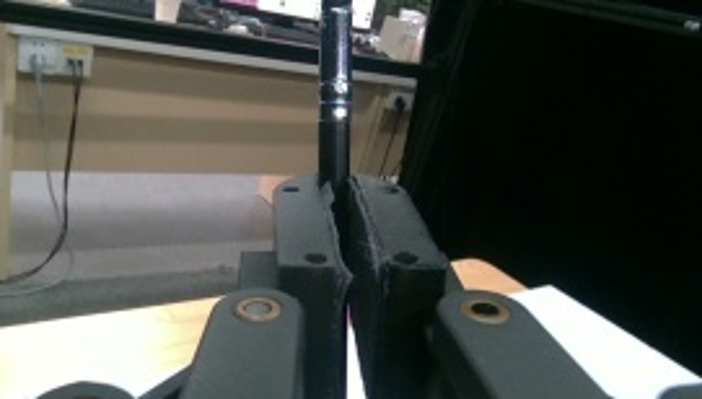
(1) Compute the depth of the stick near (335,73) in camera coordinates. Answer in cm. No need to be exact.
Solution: The camera is 12 cm from the stick near (335,73).
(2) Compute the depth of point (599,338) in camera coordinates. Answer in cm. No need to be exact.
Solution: The camera is 63 cm from point (599,338).
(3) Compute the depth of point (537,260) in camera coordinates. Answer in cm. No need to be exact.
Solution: The camera is 147 cm from point (537,260).
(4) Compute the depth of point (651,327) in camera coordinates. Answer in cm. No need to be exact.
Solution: The camera is 125 cm from point (651,327).
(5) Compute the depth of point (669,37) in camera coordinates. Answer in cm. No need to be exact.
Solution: The camera is 122 cm from point (669,37).
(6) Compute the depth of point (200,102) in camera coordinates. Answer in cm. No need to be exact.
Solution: The camera is 165 cm from point (200,102).
